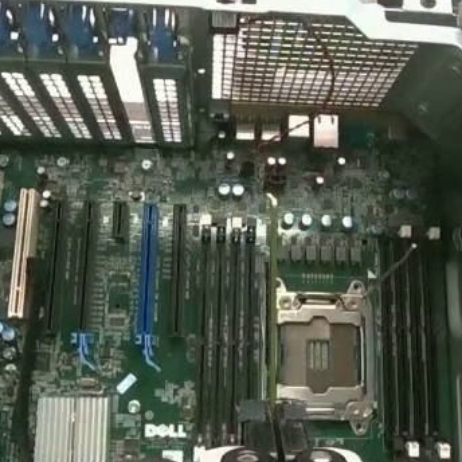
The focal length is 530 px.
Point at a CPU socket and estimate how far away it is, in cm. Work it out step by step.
Location: (327, 371)
Edge pixels: (326, 293), (326, 419)
Size in the image = 419 − 293 = 126 px
Physical size ≈ 8.4 cm
Distance = focal length × physical size ÷ size in the image = 530 × 8.4 ÷ 126 = 35.3 cm
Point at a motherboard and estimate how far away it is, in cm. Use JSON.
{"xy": [216, 277], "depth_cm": 36.3}
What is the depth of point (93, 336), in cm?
35.1
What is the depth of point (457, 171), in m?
0.363
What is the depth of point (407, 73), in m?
0.307
